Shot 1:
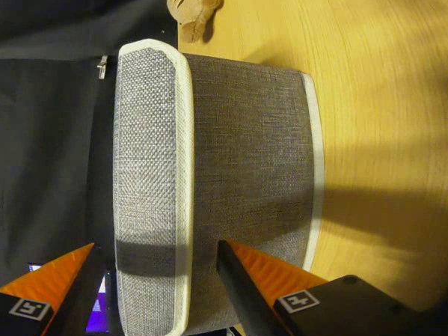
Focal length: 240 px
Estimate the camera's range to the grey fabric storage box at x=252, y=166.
Roughly 18.1 cm.
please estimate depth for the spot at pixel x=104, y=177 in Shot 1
Roughly 93.1 cm.
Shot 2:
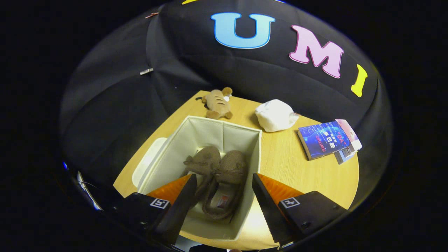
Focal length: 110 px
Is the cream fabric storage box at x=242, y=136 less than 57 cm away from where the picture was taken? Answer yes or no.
Yes.
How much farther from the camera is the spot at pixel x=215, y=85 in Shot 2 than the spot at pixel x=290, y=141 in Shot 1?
54.0 cm.
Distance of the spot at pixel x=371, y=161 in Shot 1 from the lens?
Roughly 17.5 cm.
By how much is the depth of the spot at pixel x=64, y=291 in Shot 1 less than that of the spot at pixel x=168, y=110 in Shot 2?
82.1 cm.
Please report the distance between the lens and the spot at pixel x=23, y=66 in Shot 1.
Roughly 73.4 cm.
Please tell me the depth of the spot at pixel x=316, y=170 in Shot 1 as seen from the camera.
Roughly 22.1 cm.
